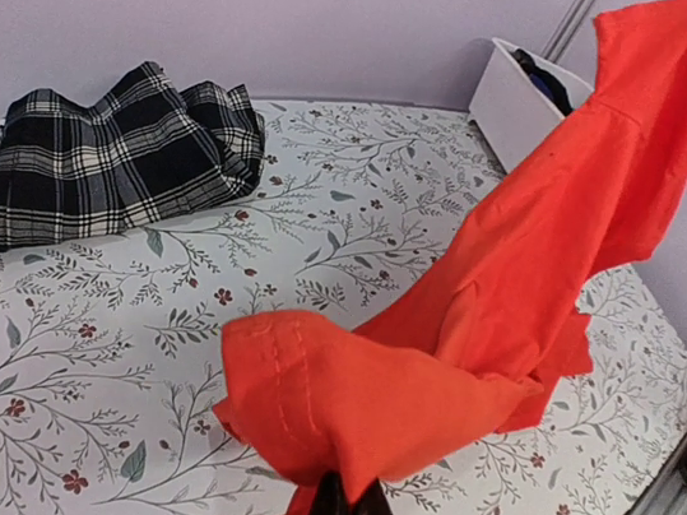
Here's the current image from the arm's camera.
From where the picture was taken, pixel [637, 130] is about 29 cm away.
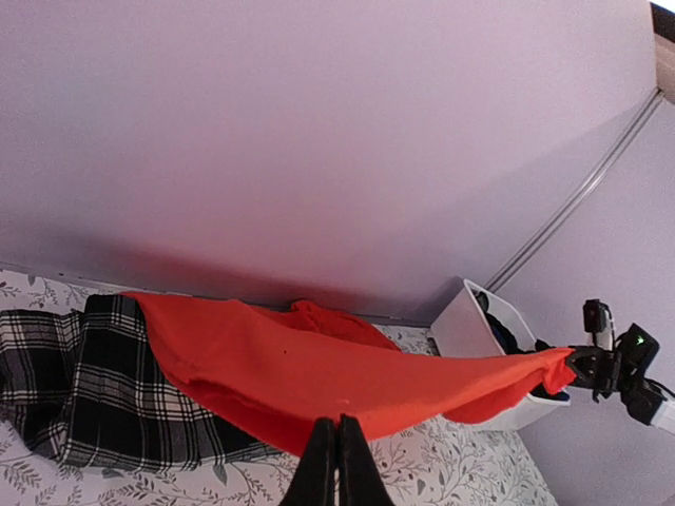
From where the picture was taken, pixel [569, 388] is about 74 cm away.
